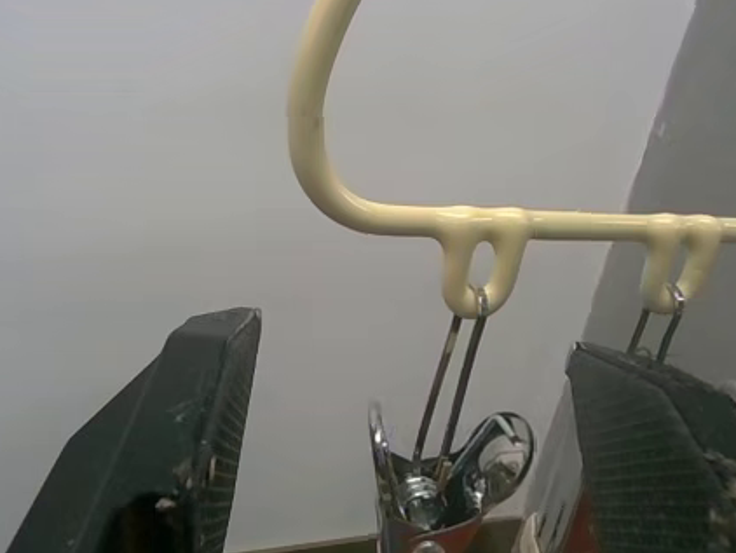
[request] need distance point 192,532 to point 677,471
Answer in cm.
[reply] Roughly 5.1 centimeters.
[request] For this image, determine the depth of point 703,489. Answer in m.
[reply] Roughly 0.067 meters.
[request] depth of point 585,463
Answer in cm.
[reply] Roughly 10.2 centimeters.
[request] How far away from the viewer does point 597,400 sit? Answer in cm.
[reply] Roughly 9.9 centimeters.
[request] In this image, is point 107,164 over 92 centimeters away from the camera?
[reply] No.
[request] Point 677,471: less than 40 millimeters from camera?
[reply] No.
